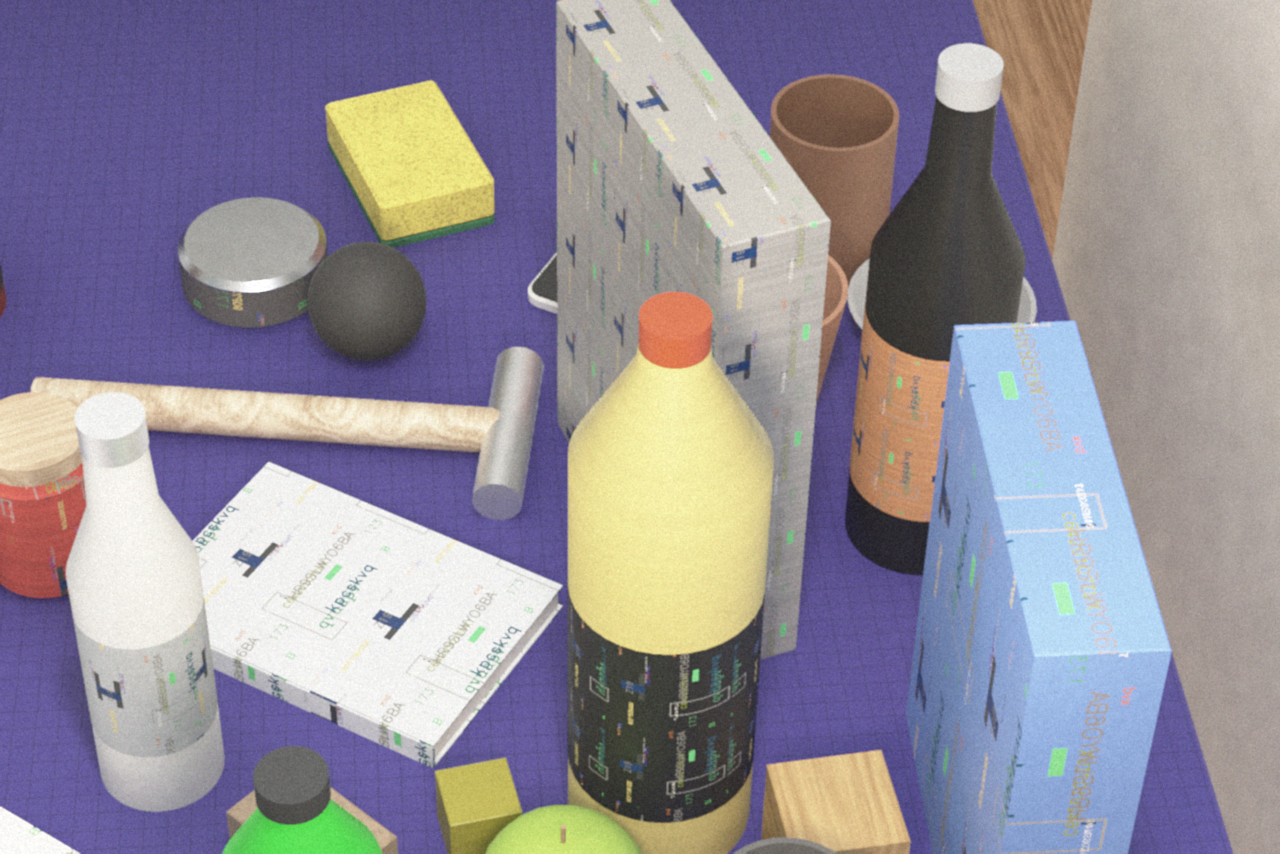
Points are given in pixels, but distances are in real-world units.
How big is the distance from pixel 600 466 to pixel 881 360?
260 millimetres

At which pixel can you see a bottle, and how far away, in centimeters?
(140,621), 125.1 centimeters

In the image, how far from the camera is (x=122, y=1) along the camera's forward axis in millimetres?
1838

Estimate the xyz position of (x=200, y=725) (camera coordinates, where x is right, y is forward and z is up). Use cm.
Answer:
(-20.7, 131.7, -14.1)

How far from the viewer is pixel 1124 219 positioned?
6.428 feet

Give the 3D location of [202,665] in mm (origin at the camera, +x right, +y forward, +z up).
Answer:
(-203, 1298, -111)

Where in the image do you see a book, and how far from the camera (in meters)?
[363,612], 1.416 meters

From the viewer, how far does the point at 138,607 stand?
1.25 m

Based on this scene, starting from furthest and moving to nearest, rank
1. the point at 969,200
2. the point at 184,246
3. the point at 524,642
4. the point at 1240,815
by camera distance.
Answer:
the point at 1240,815
the point at 184,246
the point at 524,642
the point at 969,200

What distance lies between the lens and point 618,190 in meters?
1.34

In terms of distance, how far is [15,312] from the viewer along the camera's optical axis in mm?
1607

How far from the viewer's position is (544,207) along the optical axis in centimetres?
168.6

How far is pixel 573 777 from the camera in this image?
131.1 cm

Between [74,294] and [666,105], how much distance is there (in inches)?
18.78

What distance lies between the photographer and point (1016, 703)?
111.4 centimetres

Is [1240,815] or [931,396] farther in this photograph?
[1240,815]

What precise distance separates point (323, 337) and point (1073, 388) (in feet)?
1.70

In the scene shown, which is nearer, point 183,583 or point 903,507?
point 183,583

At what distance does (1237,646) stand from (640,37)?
2.073ft
